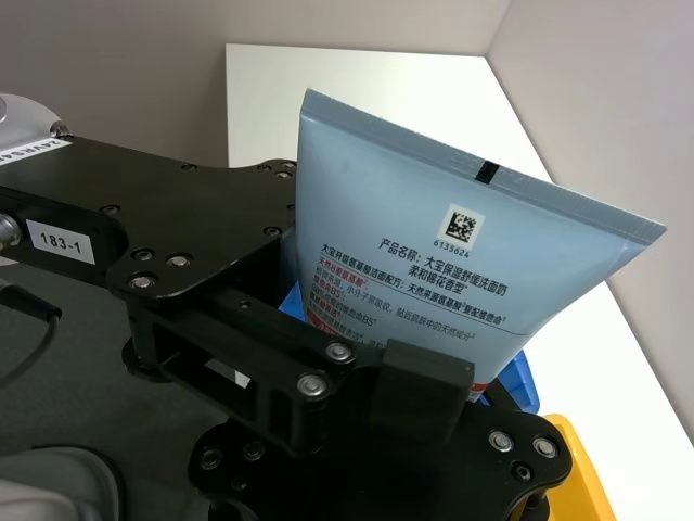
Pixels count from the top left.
For my depth test, please say which of the spot at x=144, y=460 and the tube @ x=434, y=262 is the farther object.
Answer:
The spot at x=144, y=460
distance camera the spot at x=301, y=436
Answer:
Approx. 96 mm
Find the depth of the spot at x=436, y=419.
Answer:
Approx. 103 mm
